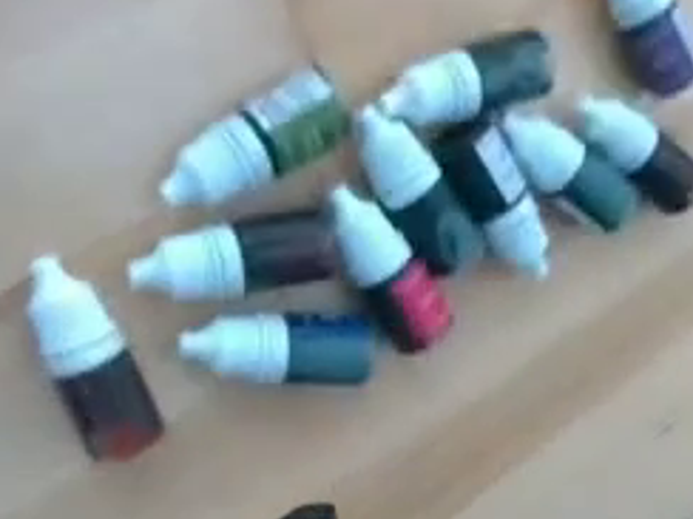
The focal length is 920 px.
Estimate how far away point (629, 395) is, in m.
0.309
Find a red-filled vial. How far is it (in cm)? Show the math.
Location: (89, 364)
Endpoints: (37, 259), (135, 455)
Apparent size = sqrt((135 - 37)^2 + (455 - 259)^2) = 219 px
True size ≈ 4.9 cm
Depth = focal length * true size / apparent size = 920 * 4.9 / 219 = 20.6 cm
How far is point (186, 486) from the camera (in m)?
0.241
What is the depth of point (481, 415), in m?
0.281
